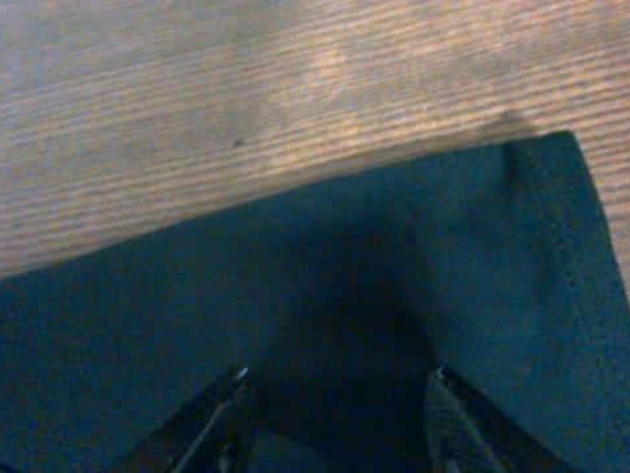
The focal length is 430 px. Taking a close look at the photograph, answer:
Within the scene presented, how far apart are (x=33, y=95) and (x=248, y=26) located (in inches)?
2.80

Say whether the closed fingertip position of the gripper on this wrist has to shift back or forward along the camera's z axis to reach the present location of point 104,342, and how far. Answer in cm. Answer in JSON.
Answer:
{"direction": "forward", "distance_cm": 2.2}

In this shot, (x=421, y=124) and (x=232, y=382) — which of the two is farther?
(x=421, y=124)

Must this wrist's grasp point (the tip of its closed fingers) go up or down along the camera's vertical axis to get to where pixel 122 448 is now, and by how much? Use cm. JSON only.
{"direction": "down", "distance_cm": 2.1}

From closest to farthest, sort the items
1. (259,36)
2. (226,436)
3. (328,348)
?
(226,436) → (328,348) → (259,36)

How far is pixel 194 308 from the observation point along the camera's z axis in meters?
0.114

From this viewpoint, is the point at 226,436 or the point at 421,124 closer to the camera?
the point at 226,436

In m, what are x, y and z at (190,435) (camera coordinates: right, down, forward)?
(-0.019, 0.030, 0.065)

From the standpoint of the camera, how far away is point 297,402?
0.106m

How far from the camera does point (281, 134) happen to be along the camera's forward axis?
0.120 m

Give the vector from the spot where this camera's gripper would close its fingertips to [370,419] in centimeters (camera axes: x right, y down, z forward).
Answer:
(0.8, 1.0, 0.7)

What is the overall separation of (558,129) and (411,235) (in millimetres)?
49

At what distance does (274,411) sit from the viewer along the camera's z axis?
10.6 centimetres

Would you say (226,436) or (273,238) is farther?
(273,238)

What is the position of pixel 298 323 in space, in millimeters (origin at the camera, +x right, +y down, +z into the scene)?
(-4, 22, 108)

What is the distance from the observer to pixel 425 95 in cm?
11.5

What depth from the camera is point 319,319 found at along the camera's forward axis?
107 millimetres

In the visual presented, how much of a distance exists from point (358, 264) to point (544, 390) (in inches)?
2.03

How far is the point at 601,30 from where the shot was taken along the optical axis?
0.111 m

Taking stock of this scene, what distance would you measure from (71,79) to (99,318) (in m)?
0.075

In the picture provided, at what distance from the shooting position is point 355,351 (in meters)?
0.105

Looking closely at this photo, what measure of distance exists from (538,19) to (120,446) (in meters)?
0.161

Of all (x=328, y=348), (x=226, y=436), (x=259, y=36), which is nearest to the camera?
(x=226, y=436)

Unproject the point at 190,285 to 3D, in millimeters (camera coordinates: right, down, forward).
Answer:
(-33, 13, 114)

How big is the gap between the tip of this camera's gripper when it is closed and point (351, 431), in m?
0.015

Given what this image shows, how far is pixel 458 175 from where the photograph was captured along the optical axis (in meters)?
0.104
